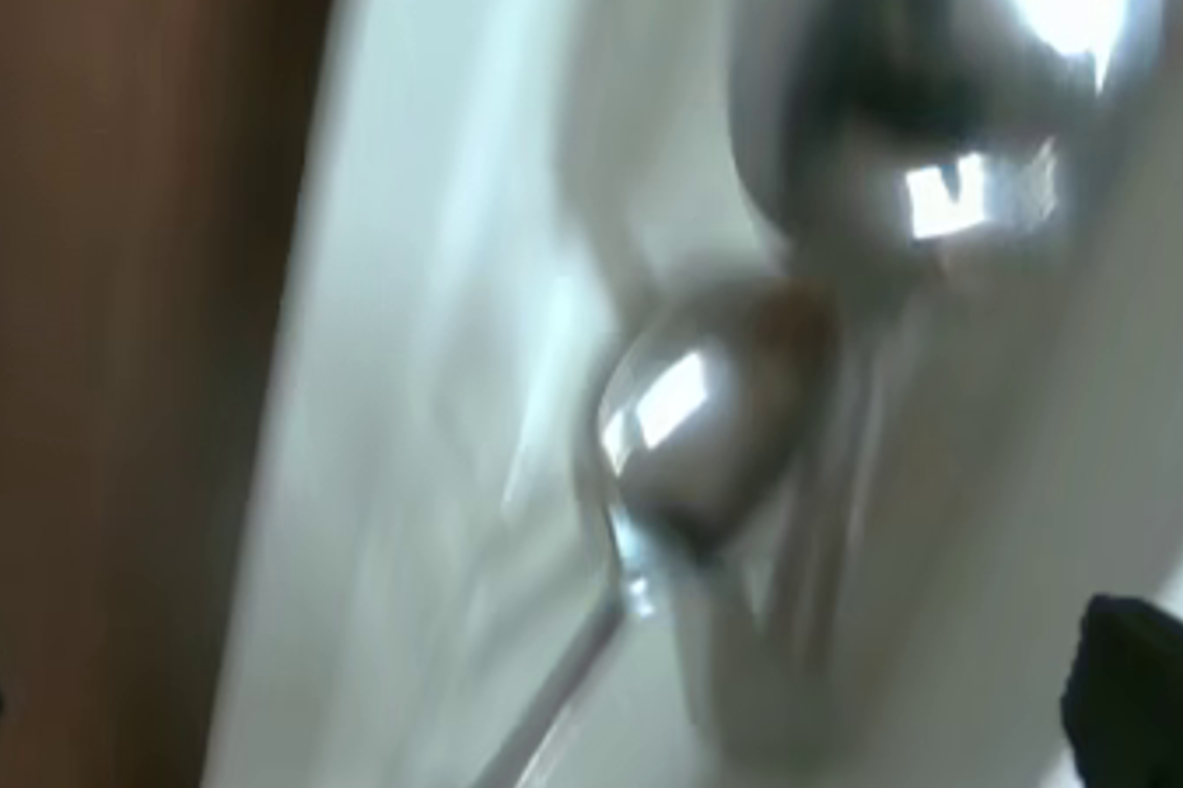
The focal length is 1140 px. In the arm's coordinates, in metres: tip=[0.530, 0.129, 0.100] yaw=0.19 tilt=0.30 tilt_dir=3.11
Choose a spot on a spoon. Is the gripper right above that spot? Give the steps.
Spoon: pixel (712, 404)
Where the gripper would land: (703, 234)
Gap right in the picture: about 0.003 m
Gap up in the picture: about -0.030 m
Picture right, in the arm's axes = (cos(yaw), sin(yaw)) = (cos(0.19), sin(0.19)) = (0.982, 0.189)
Picture up, in the arm's axes = (-sin(yaw), cos(yaw)) = (-0.189, 0.982)
Move = gap right * picture right + gap up * picture up = 0.003 * (0.982, 0.189) + (-0.030) * (-0.189, 0.982) = (0.009, -0.029) m
New position = tip + move = (0.530, 0.129) + (0.009, -0.029) = (0.539, 0.100) m
Distance to move = sqrt(0.009^2 + (-0.029)^2) = 0.030 m
Lined up (within 0.02 m)? 0.030 >= 0.02, so no
